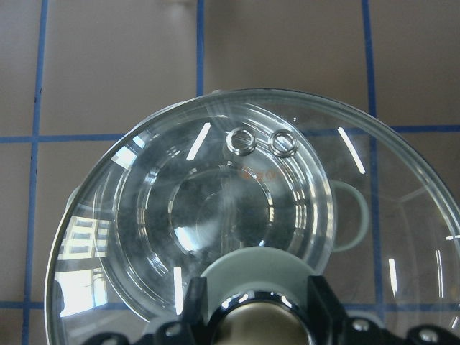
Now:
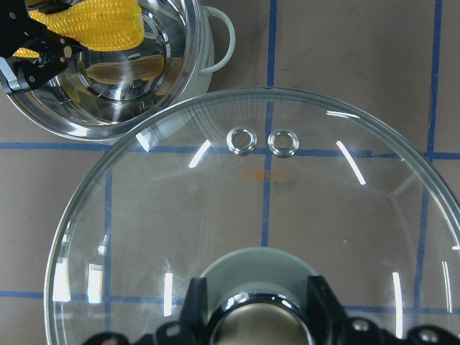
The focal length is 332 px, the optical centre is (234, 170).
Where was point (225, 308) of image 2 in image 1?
moved
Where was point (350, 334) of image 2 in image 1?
on the gripper
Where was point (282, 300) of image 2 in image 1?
moved
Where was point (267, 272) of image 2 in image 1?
moved
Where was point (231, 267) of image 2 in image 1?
moved
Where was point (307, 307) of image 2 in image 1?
on the gripper
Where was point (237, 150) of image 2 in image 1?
moved
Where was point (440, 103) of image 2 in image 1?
out of view
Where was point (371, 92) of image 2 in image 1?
out of view
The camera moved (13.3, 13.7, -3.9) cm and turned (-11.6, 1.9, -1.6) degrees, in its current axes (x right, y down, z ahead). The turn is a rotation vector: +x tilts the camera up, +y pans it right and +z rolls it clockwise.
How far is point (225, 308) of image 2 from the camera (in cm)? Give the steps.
In image 1: it moved, so can't triangulate
Depth ≈ 13.0 cm
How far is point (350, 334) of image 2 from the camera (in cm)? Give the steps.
In image 1: it moves with the camera, so can't triangulate
Depth ≈ 10.5 cm
